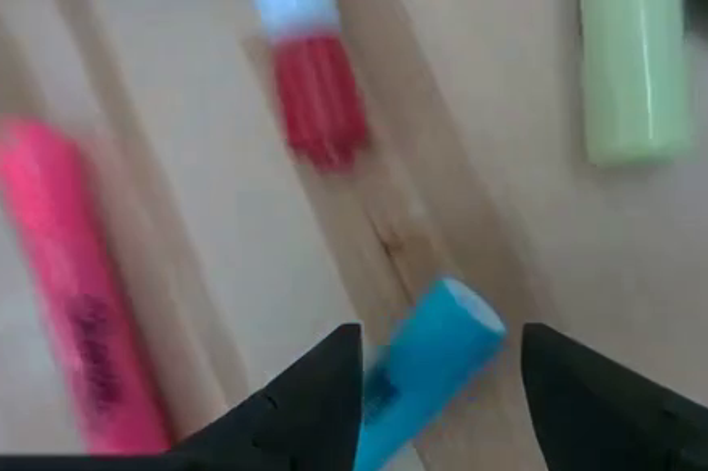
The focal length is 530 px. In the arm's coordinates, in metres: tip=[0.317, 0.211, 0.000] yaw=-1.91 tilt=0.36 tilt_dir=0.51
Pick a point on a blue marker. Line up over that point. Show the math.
Blue marker: pixel (415, 360)
Going straight down, the gripper lands at: (444, 341)
Error right in the picture ≈ -0.005 m
Error up in the picture ≈ -0.003 m
Picture right, in the arm's axes = (cos(yaw), sin(yaw)) = (cos(-1.91), sin(-1.91)) = (-0.333, -0.943)
Picture up, in the arm's axes = (-sin(yaw), cos(yaw)) = (0.943, -0.333)
Move = error right × picture right + error up × picture up = -0.005 × (-0.333, -0.943) + (-0.003) × (0.943, -0.333) = (-0.001, 0.006) m
New position = tip + move = (0.317, 0.211) + (-0.001, 0.006) = (0.316, 0.217) m
Length of the move = √((-0.001)² + 0.006²) = 0.006 m
Lined up before the move (within 0.02 m)? 0.006 < 0.02, so yes
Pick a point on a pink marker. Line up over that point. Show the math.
Pink marker: pixel (60, 287)
Going straight down, the gripper lands at: (444, 341)
Error right in the picture ≈ -0.094 m
Error up in the picture ≈ 0.007 m
Picture right, in the arm's axes = (cos(yaw), sin(yaw)) = (cos(-1.91), sin(-1.91)) = (-0.333, -0.943)
Picture up, in the arm's axes = (-sin(yaw), cos(yaw)) = (0.943, -0.333)
Move = error right × picture right + error up × picture up = -0.094 × (-0.333, -0.943) + 0.007 × (0.943, -0.333) = (0.038, 0.086) m
New position = tip + move = (0.317, 0.211) + (0.038, 0.086) = (0.355, 0.297) m
Length of the move = √(0.038² + 0.086²) = 0.094 m
Lined up before the move (within 0.02 m)? 0.094 ≥ 0.02, so no
